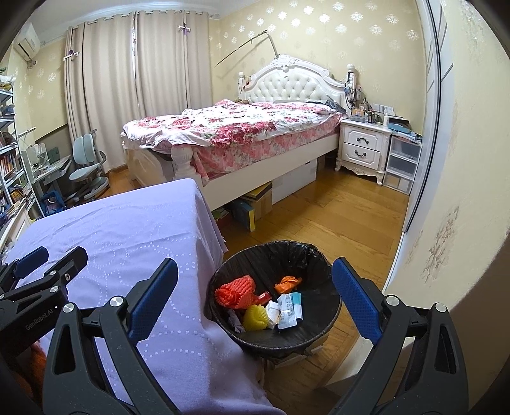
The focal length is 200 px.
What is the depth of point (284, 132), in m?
1.153
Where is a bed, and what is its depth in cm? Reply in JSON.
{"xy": [239, 134], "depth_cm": 92.8}
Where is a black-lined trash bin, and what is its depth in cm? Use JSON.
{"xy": [316, 256], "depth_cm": 42.4}
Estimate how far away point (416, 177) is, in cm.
126.9
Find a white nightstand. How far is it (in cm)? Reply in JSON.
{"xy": [363, 148], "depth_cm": 162.6}
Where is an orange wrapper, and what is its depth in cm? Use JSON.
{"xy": [287, 283], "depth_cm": 44.5}
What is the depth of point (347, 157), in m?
1.794
